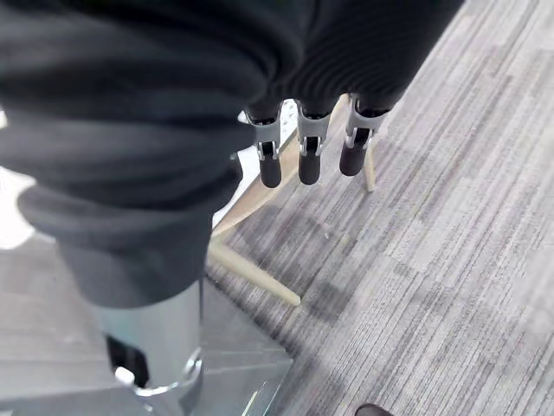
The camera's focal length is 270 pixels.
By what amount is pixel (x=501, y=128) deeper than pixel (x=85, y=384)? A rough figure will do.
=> 422mm
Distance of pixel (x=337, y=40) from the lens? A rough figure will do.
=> 61mm
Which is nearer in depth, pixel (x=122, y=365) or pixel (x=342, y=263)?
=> pixel (x=122, y=365)
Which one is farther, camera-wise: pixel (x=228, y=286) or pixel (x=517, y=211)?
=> pixel (x=228, y=286)
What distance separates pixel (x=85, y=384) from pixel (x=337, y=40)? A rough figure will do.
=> 251mm
